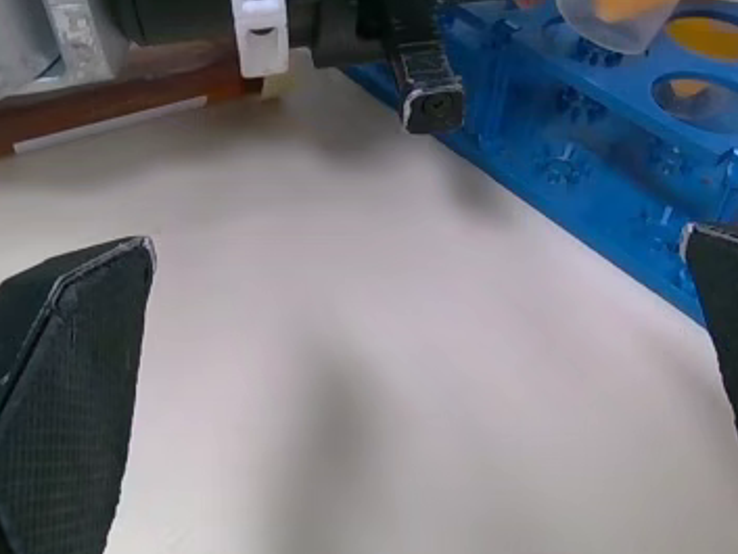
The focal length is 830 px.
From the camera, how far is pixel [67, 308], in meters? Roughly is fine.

Around 0.08 m.

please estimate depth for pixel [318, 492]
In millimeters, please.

Maybe 161 mm.

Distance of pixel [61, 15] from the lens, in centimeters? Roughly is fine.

15 cm from the camera.

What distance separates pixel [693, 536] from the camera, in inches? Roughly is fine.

Roughly 6 in from the viewpoint.

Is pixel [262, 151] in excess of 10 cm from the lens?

Yes

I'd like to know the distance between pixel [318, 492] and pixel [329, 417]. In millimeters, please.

They're about 18 mm apart.

